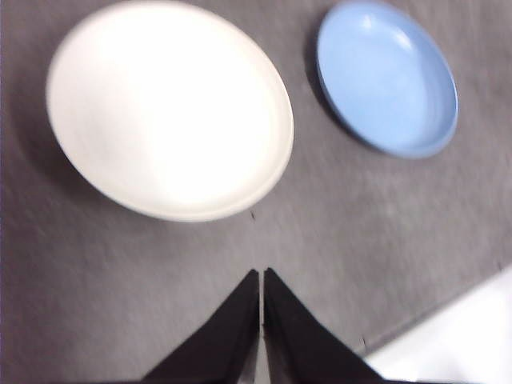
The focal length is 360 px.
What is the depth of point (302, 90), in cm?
39.5
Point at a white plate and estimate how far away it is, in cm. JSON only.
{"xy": [170, 108], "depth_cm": 32.5}
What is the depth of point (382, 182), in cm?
40.4
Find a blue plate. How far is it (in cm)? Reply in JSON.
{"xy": [386, 78], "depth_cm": 45.1}
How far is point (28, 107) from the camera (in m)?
0.282
